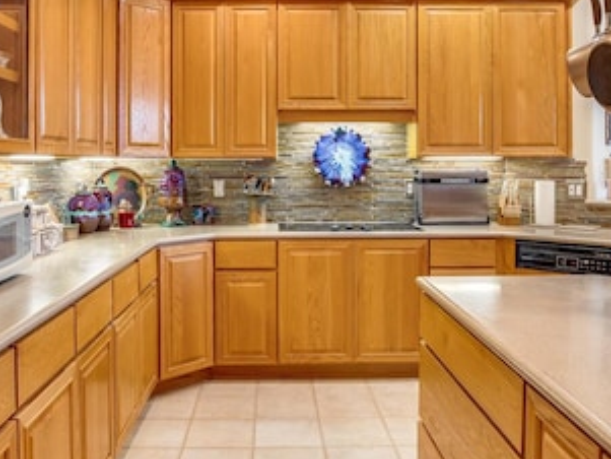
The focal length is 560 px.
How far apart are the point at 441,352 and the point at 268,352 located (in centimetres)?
179

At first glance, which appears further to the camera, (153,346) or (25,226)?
(153,346)

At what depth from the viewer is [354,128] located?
3.85 meters

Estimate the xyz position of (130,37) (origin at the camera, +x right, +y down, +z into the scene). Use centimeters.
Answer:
(-104, -115, 316)

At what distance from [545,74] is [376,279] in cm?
172

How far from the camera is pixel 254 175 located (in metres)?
3.82

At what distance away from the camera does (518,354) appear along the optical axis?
1.25 metres

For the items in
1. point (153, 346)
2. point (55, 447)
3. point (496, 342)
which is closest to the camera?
point (496, 342)

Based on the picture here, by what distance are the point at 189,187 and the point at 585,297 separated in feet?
8.72

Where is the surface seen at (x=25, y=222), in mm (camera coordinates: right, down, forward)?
(-1007, -32, 1960)

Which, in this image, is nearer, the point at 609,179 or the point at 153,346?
the point at 153,346

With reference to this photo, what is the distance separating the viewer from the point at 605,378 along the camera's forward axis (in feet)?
3.61

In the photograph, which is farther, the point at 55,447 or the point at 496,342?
the point at 55,447

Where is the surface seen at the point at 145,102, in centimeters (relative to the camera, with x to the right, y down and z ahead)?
(-98, -78, 328)

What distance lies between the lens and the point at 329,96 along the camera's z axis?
356cm

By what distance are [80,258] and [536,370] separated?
1850 mm

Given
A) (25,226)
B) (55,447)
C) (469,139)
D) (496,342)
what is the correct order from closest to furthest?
(496,342), (55,447), (25,226), (469,139)

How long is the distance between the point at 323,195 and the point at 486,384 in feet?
8.31

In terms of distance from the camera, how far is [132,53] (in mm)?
3182

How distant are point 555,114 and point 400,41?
43.4 inches

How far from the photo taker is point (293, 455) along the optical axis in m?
2.63

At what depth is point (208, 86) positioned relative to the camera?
11.5 ft

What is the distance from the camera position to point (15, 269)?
1879 millimetres
